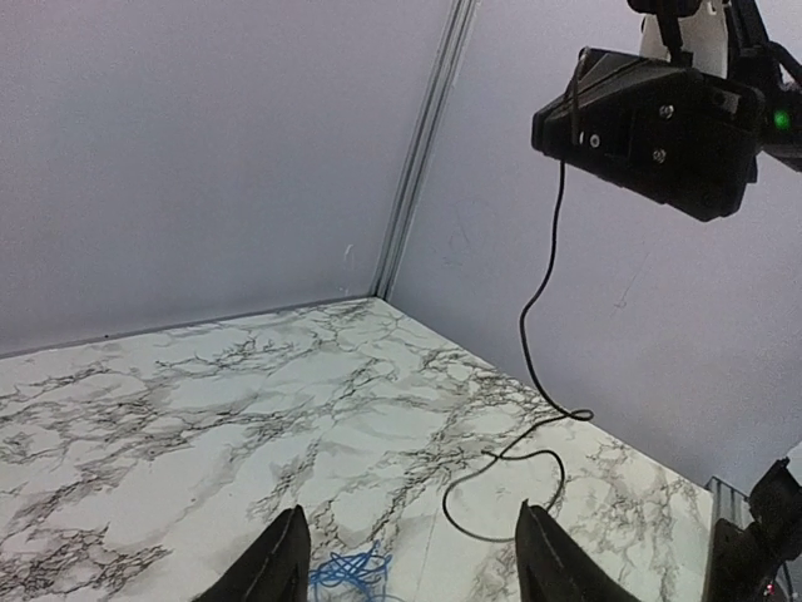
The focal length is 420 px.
> What about the small blue coil, within 20 inches of the jaw tips?
yes
